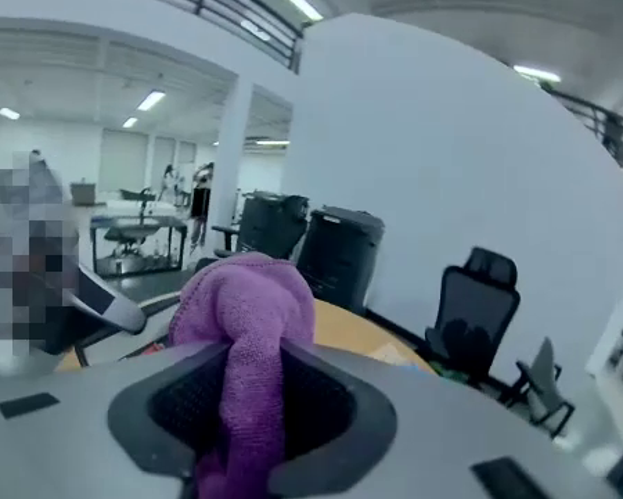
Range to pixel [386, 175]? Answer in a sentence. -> The photo places pixel [386, 175] at a depth of 1.98m.
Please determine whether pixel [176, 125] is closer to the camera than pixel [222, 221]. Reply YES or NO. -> NO
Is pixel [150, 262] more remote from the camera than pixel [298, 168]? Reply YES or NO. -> NO
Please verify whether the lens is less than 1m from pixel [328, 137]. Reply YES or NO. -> NO
